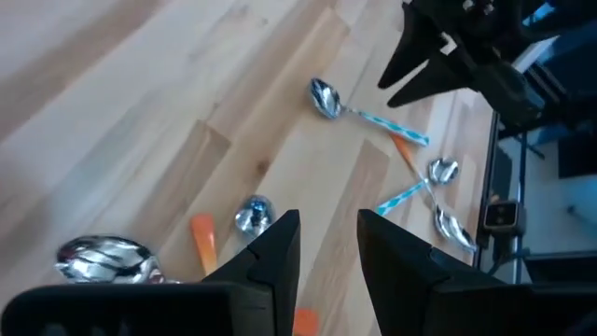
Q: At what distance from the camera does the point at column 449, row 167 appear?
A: 44 cm
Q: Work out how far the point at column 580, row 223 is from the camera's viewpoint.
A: 251 cm
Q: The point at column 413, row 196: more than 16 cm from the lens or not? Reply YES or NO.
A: YES
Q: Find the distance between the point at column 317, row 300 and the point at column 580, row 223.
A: 323 cm
